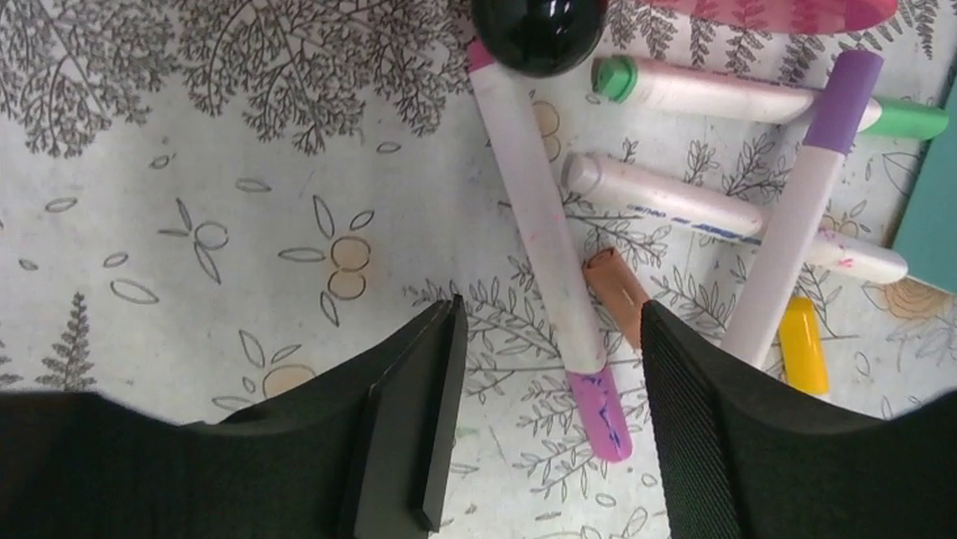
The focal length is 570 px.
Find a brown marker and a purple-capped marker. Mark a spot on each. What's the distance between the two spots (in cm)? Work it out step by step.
Brown marker: pixel (610, 277), depth ≈ 15.7 cm
Purple-capped marker: pixel (842, 102), depth ≈ 15.8 cm
Gap across the image ≈ 8.2 cm
Depth gap = 15.8 - 15.7 = 0.1 cm
Total distance = √(gap across the image² + depth gap²) = √(8.2² + 0.1²) = 8.2 cm
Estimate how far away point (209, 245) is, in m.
0.132
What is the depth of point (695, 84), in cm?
15.4
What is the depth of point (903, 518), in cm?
3.9
